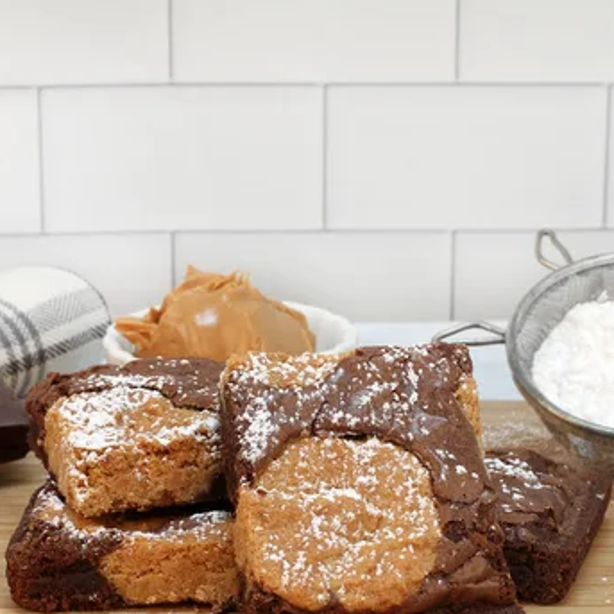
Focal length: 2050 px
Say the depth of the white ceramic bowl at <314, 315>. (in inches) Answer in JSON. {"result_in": 28.6}
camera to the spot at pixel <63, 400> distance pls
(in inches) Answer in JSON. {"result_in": 23.6}
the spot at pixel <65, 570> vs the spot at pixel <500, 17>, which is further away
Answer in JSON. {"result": "spot at pixel <500, 17>"}
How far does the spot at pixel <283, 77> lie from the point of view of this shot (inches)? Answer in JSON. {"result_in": 30.3}
